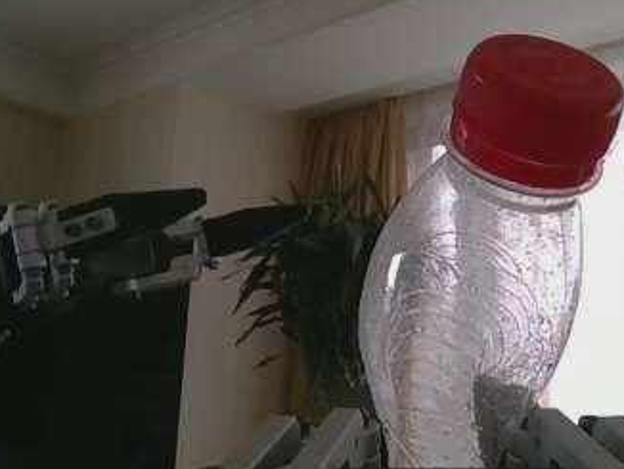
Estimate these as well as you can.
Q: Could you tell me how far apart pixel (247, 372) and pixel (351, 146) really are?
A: 1.08 meters
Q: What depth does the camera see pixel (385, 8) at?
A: 2.42 meters
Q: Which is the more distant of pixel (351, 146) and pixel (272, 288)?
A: Pixel (351, 146)
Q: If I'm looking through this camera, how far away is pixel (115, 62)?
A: 3.40 meters
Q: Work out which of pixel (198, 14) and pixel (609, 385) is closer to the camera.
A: Pixel (609, 385)
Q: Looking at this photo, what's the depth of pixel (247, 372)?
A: 3.21 meters
